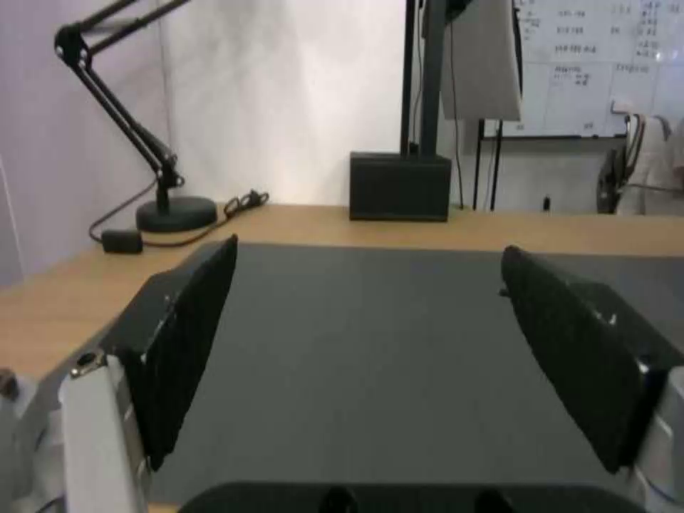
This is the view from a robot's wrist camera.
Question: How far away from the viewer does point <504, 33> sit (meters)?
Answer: 1.556

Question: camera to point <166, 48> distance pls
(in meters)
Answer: 0.757

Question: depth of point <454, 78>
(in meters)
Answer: 1.895

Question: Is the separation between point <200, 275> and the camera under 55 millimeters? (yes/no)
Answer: no

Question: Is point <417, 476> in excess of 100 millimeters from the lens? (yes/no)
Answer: yes

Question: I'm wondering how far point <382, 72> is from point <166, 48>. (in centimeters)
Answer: 47.6

